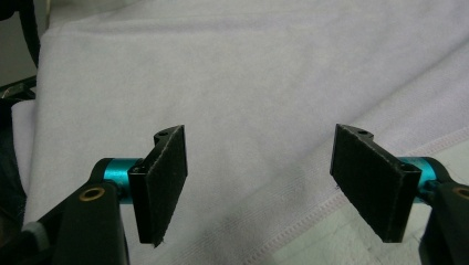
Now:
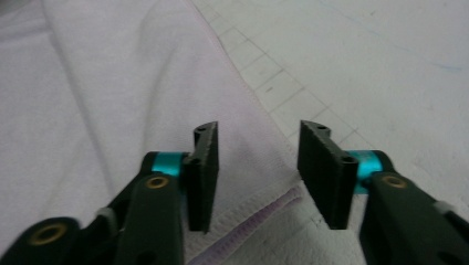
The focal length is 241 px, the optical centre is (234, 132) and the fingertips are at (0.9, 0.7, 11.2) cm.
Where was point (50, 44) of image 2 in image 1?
[146, 43]
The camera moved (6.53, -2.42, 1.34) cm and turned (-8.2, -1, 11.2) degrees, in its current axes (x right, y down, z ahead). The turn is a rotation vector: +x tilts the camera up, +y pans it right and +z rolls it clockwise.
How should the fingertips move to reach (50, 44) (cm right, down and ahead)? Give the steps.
Match in image 1: (146, 43)
Lens distortion: small
Without the rotation = (146, 43) rotated by (8.2, 1, -11.2) degrees = (126, 22)
Disparity in x = 126 - 50 = 76 px
Pixels from centre = 126 - 234 = -108 px
Depth = (focal length * move right - pixels from centre * move ahead) / disparity = (241 * 6.53 - (-108) * 1.34) / 76 = (1573.73 - (-144.72)) / 76 = 1718.45 / 76 = 22.6 cm
Right of the camera ≈ -17.4 cm
Down from the camera ≈ -8.3 cm
Offset = (right, down, depth) - fingertips = (-17.4, -8.3, 22.6) - (0.9, 0.7, 11.2) = (-18.3, -9.0, 11.4) cm
Is that point where the fingertips would close? no
